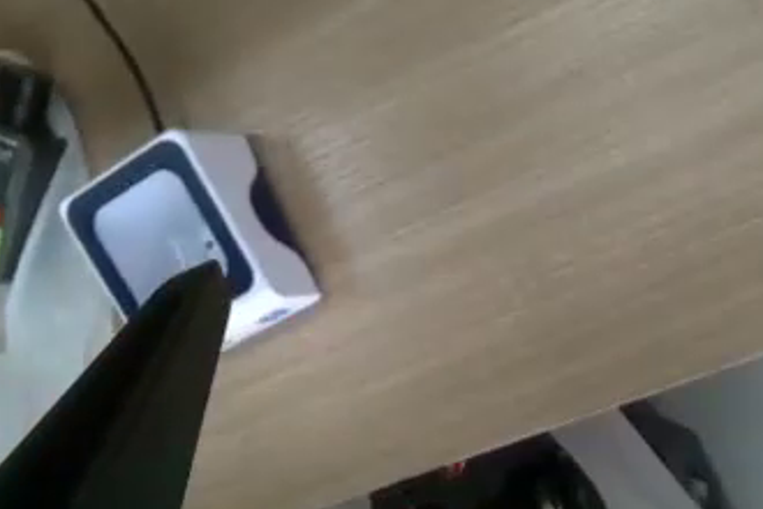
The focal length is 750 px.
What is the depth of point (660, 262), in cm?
39.4
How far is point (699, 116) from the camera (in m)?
0.38
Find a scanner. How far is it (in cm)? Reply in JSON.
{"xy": [151, 220], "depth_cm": 40.7}
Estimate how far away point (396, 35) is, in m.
0.42
